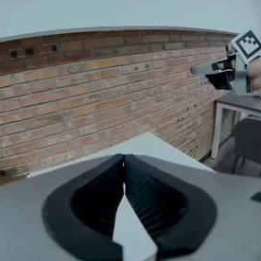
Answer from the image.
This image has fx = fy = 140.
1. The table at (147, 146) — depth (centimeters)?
around 90.8 cm
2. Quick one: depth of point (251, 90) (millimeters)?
around 299 mm
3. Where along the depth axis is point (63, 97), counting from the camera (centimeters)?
around 66.5 cm
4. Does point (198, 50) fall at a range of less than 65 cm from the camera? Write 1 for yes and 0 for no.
0
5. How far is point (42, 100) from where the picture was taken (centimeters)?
around 61.8 cm
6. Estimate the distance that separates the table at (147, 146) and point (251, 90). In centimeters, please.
around 66.7 cm
